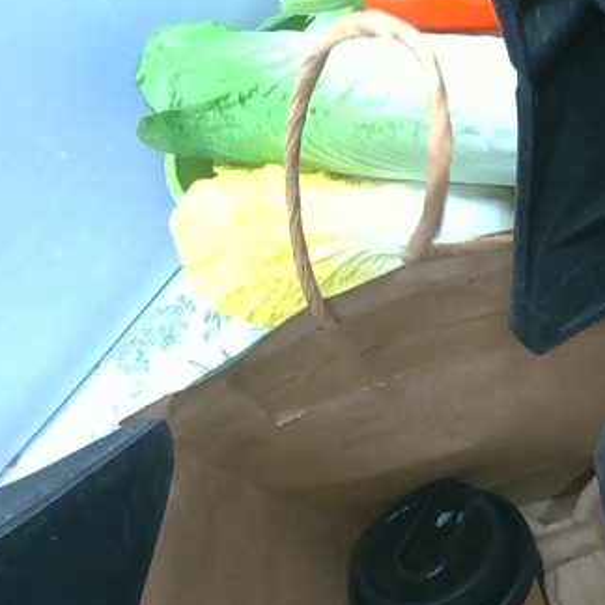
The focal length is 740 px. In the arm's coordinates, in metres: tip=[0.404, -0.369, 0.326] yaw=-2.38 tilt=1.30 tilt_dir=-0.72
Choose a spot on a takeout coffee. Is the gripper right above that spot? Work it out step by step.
Takeout coffee: at (445, 570)
Where the gripper would land: (516, 560)
Offset right in the picture: about -0.030 m
Offset up in the picture: about -0.004 m
Picture right, in the arm's axes = (cos(yaw), sin(yaw)) = (cos(-2.38), sin(-2.38)) = (-0.724, -0.690)
Picture up, in the arm's axes = (-sin(yaw), cos(yaw)) = (0.690, -0.724)
Move = offset right * picture right + offset up * picture up = -0.030 * (-0.724, -0.690) + (-0.004) * (0.690, -0.724) = (0.019, 0.024) m
Goal = tip + move = (0.404, -0.369) + (0.019, 0.024) = (0.423, -0.345) m
Length of the move = sqrt(0.019^2 + 0.024^2) = 0.031 m
Lined up (within 0.02 m)? 0.031 >= 0.02, so no
